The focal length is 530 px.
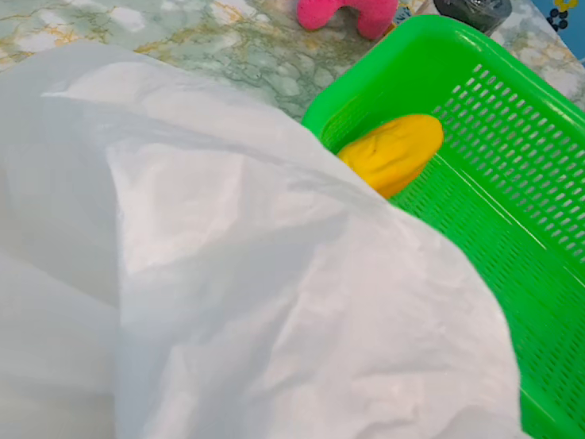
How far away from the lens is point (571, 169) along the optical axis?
52.2 centimetres

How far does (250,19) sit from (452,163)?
0.229 m

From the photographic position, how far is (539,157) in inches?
20.73

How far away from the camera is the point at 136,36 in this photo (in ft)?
1.451

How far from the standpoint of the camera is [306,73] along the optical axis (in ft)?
1.722

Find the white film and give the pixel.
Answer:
(267,289)

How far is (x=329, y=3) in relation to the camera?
1.742ft

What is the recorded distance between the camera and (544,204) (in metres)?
0.543

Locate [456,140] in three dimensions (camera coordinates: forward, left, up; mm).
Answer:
(544, -142, 71)

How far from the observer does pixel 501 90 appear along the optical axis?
511mm

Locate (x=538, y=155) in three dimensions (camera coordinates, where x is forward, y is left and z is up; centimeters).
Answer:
(52.7, -20.1, 5.5)

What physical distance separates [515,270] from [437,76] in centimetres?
16.8

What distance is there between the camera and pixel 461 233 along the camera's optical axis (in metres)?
0.518

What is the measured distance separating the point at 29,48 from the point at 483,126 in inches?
15.81
